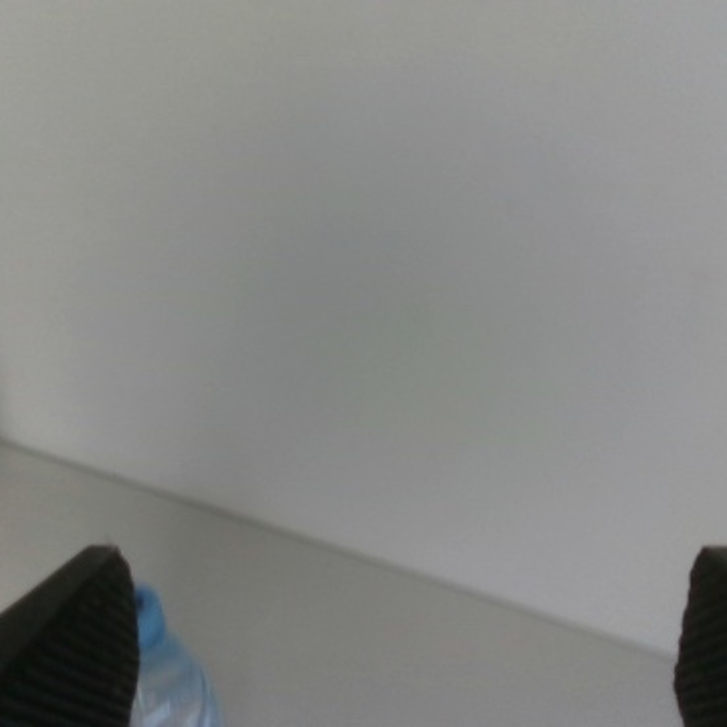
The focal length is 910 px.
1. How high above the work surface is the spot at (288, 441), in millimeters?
Its height is 91 mm.
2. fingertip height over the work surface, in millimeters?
The drop is 359 mm.
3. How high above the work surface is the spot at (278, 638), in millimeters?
Its height is 0 mm.
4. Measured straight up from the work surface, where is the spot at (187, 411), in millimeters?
Its height is 93 mm.
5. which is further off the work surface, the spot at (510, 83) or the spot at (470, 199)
The spot at (510, 83) is higher.
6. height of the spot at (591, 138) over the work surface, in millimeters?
Its height is 320 mm.
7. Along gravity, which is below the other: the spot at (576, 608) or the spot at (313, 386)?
The spot at (576, 608) is lower.
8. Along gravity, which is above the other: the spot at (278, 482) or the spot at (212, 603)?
It's the spot at (278, 482).
